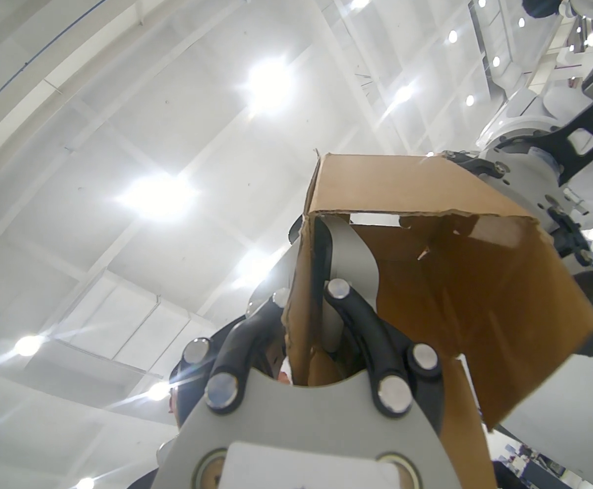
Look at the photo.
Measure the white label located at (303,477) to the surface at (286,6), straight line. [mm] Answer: 4535 millimetres or so.
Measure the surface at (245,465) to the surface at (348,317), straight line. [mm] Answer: 50 millimetres or so.
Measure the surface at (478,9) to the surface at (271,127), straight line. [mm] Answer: 4425 millimetres or so.
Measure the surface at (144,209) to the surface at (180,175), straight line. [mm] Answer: 868 millimetres or so.
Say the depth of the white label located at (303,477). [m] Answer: Close to 0.047 metres.
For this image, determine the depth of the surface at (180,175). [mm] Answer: Somewhere near 3825 millimetres.
